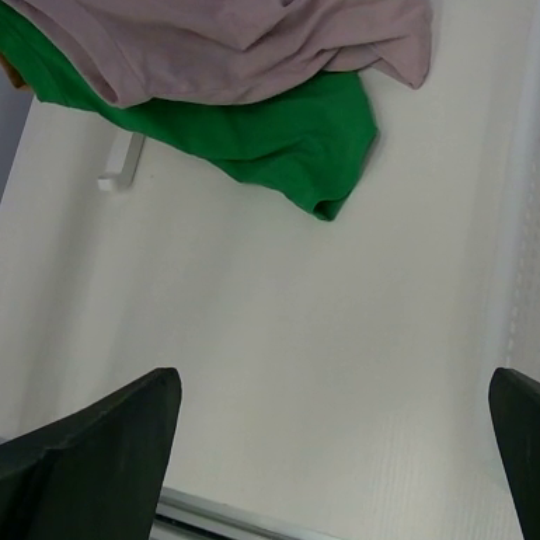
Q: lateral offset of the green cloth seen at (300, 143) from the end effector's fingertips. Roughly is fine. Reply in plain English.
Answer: Close to 4 cm left.
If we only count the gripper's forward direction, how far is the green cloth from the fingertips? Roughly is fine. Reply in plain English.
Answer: Estimated 39 cm.
